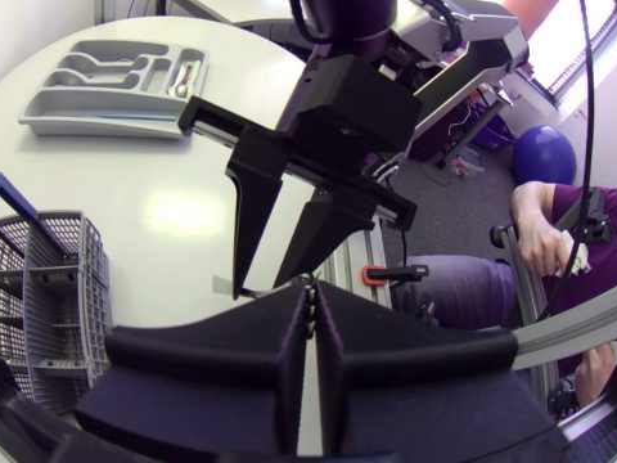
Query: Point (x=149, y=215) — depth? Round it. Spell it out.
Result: thirty-eight centimetres
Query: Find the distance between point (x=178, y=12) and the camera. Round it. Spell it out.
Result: one hundred five centimetres
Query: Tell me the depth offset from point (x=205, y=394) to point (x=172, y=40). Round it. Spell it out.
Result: fifty-four centimetres
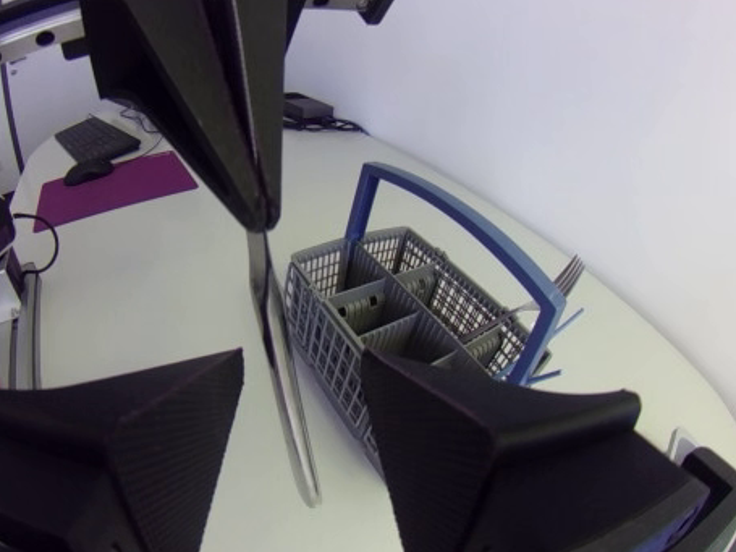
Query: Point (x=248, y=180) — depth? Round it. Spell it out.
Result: eight centimetres
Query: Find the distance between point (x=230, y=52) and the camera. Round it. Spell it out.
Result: seven centimetres
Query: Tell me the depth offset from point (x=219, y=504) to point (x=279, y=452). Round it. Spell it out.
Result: five centimetres
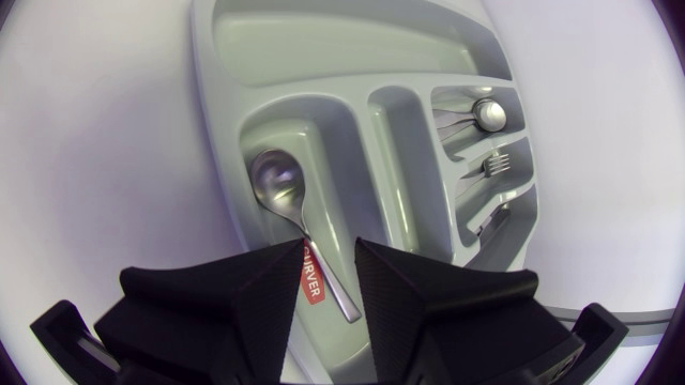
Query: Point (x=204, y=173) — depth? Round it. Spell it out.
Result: twelve centimetres
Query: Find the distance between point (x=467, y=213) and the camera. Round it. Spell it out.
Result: twenty-one centimetres
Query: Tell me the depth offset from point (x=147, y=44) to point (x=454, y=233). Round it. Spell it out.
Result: five centimetres
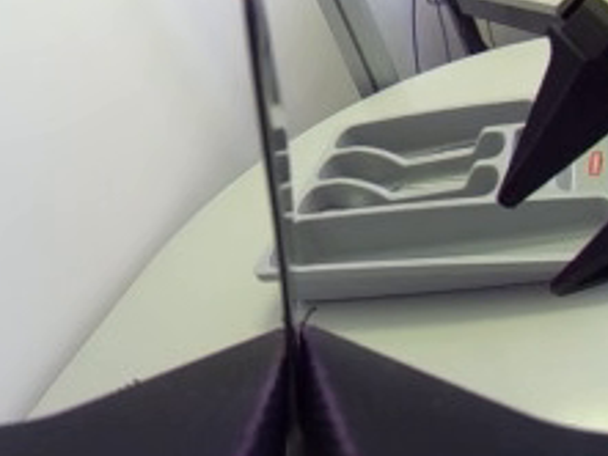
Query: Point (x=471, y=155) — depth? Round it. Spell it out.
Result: sixty-nine centimetres
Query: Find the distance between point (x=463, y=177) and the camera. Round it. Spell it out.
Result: seventy centimetres
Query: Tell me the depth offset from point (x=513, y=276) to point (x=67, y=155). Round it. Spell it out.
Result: twenty-eight centimetres
